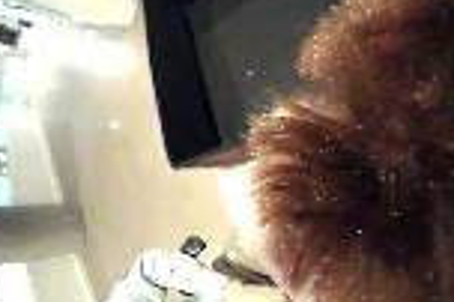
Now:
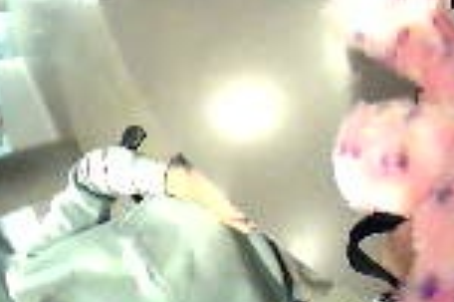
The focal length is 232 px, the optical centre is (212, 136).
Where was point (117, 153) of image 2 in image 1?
[184, 260]
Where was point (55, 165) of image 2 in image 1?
[57, 229]
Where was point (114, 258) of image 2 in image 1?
out of view
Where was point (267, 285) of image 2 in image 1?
out of view
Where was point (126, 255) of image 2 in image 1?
out of view
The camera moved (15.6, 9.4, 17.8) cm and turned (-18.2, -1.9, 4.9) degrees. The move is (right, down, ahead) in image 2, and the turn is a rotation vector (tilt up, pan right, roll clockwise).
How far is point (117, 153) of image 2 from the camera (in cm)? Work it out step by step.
Match in image 1: (184, 260)
Lens distortion: too large to triangulate
Estimated depth ≈ 42.6 cm
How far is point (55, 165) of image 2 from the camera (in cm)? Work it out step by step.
Match in image 1: (57, 229)
Lens distortion: too large to triangulate
Estimated depth ≈ 225.0 cm
